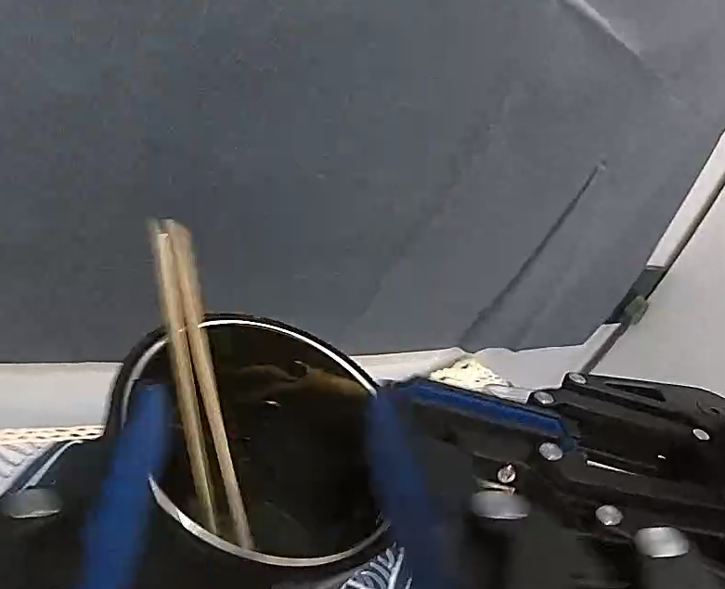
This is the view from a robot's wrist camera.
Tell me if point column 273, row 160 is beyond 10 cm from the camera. Yes
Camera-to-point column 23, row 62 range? Approximately 19.0 cm
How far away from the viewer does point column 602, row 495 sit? Approximately 13.4 cm
